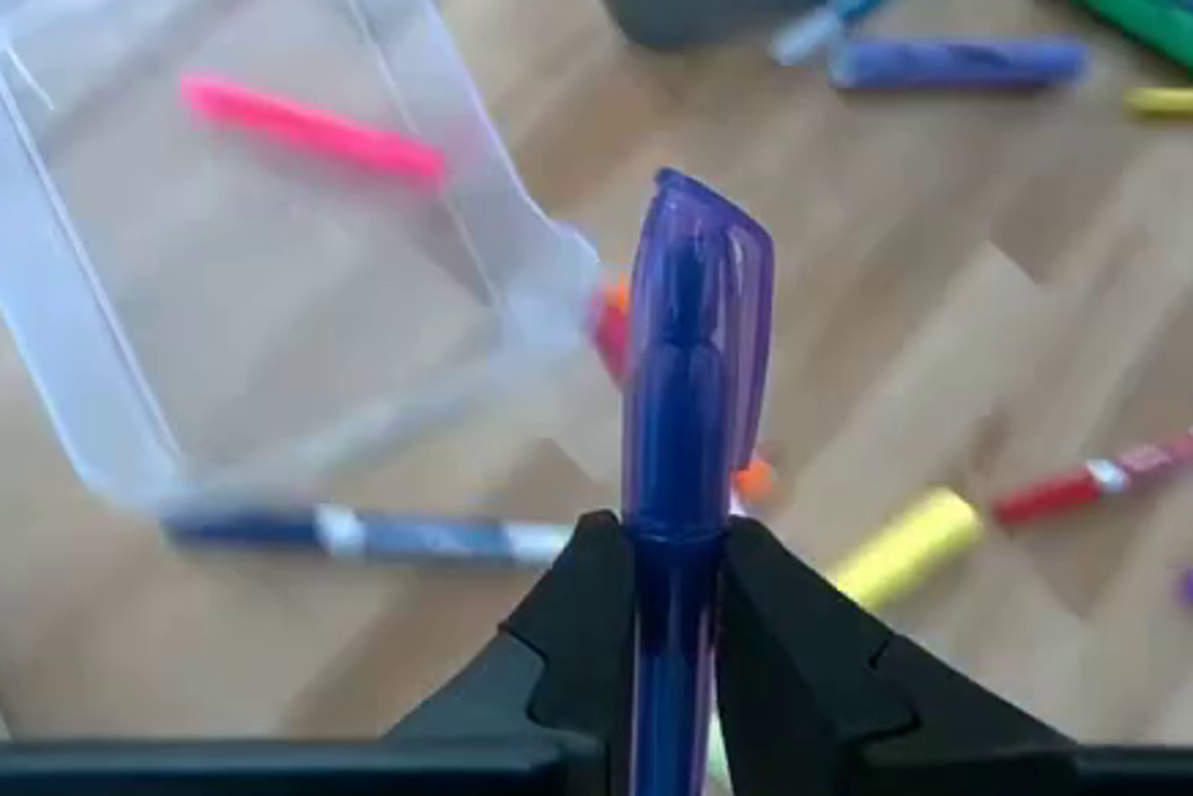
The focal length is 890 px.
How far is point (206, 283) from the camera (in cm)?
29.3
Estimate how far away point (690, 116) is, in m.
0.348
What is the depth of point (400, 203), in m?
0.314
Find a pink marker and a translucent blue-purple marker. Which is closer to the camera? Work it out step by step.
Pink marker: pixel (302, 127), depth ~ 30.1 cm
Translucent blue-purple marker: pixel (701, 263), depth ~ 9.0 cm
Depths: 9.0 < 30.1
Answer: translucent blue-purple marker
